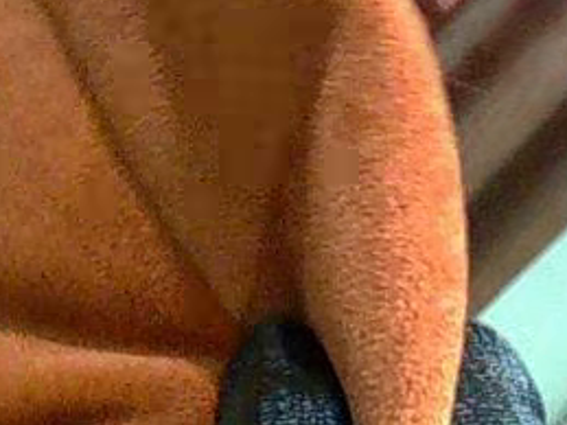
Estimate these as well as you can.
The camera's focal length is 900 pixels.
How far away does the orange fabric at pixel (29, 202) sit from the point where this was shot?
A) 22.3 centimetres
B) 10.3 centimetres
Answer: B) 10.3 centimetres
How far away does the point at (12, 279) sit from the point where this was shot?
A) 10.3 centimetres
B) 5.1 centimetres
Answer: A) 10.3 centimetres
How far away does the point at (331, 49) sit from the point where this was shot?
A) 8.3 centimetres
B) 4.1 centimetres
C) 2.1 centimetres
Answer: A) 8.3 centimetres
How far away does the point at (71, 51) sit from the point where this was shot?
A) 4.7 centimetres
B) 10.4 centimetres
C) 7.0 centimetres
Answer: B) 10.4 centimetres
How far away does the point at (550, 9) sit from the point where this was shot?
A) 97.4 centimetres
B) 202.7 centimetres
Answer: A) 97.4 centimetres
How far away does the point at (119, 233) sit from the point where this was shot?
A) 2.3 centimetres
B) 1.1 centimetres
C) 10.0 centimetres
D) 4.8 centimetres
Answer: C) 10.0 centimetres
